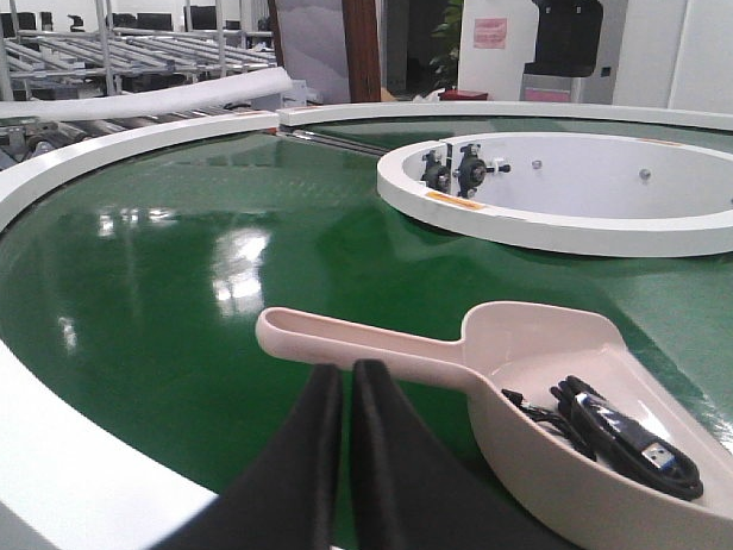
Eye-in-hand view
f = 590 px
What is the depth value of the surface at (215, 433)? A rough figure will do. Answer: 14 inches.
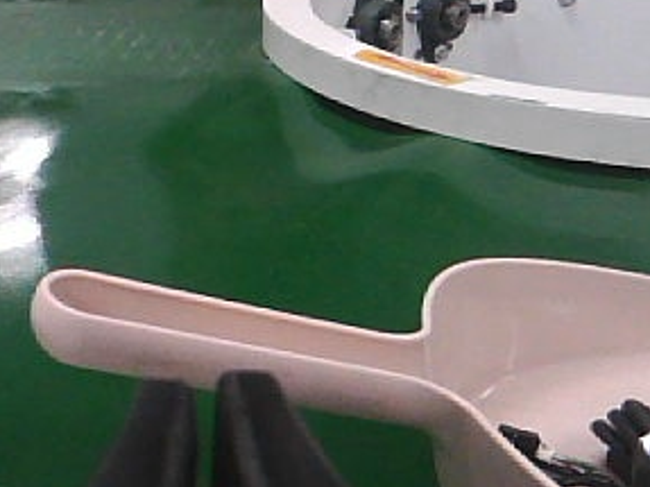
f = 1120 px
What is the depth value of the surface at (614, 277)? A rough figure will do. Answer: 18 inches.
